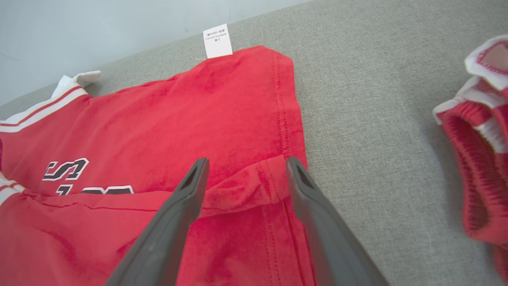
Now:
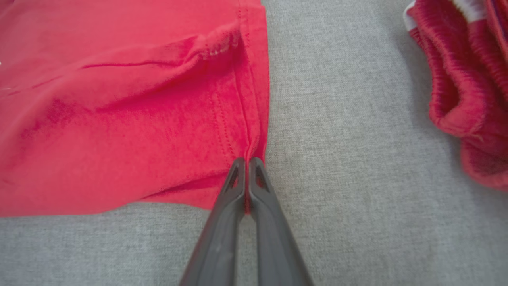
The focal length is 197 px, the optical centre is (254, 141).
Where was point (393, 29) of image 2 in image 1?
[423, 122]
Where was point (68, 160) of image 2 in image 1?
hidden
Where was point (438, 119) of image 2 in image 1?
[470, 231]
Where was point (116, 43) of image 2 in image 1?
[182, 147]
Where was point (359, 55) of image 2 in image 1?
[394, 153]
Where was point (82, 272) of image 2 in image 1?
out of view
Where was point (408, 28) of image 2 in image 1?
[438, 122]
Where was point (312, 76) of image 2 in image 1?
[353, 177]
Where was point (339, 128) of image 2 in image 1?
[382, 230]
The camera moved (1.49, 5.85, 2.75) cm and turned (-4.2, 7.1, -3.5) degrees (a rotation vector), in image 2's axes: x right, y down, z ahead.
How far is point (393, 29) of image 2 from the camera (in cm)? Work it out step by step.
Match in image 1: (423, 122)
Lens distortion: small
With the camera's turn undone = (423, 122) rotated by (4.2, -7.1, 3.5) degrees = (387, 119)
Disparity in y = 119 - 29 = 90 px
Pixels from centre = 119 - 141 = -22 px
Depth = (focal length * move down - pixels from centre * move ahead) / disparity = (197 * 5.85 - (-22) * 2.75) / 90 = (1152.45 - (-60.5)) / 90 = 1212.95 / 90 = 13.5 cm
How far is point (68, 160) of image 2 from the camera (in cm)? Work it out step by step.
Match in image 1: hidden, so can't triangulate
Estimated depth ~ 10.9 cm
